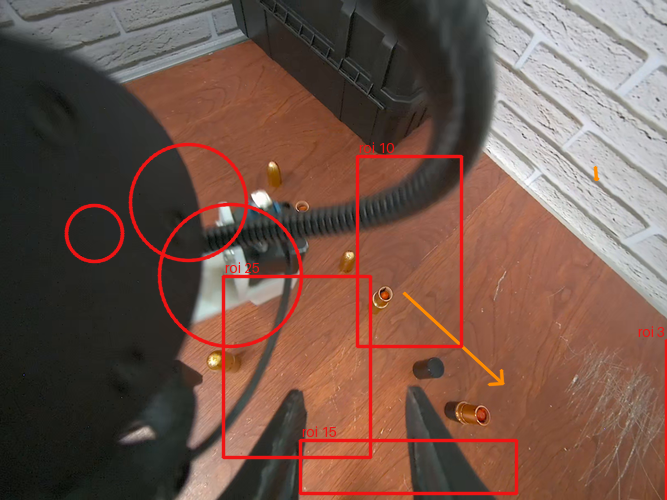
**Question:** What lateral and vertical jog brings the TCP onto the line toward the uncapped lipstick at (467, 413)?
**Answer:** Right by 11.0 centimetres; down by 18.7 centimetres

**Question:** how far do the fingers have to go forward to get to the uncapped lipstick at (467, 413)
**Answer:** 12.6 centimetres

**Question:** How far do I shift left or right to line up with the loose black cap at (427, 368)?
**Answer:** Right by 7.3 centimetres

